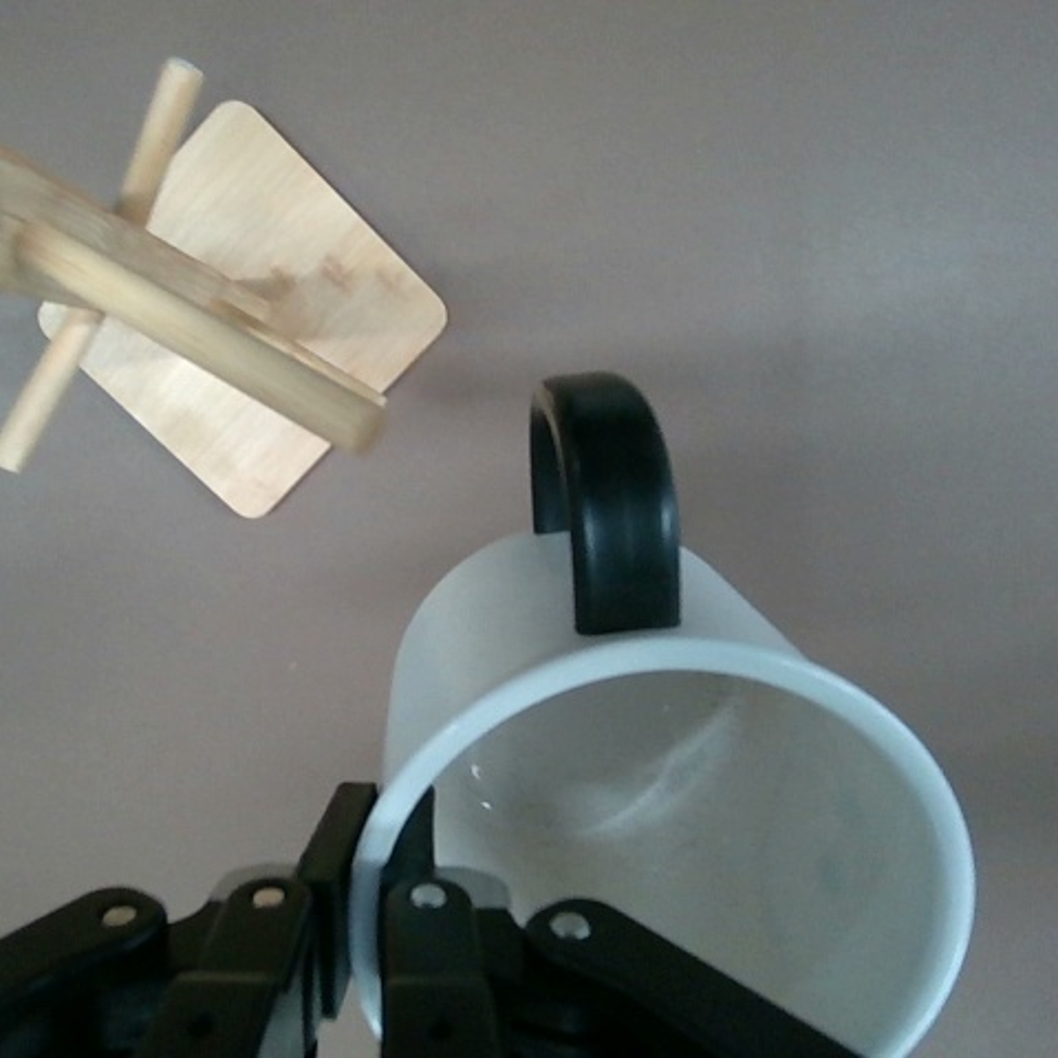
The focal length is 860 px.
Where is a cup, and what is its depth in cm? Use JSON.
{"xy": [635, 754], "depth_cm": 21.0}
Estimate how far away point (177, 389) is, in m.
0.46
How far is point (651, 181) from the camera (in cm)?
46.0
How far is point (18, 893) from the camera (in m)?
0.52
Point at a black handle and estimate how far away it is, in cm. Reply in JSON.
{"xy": [602, 474], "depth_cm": 12.5}
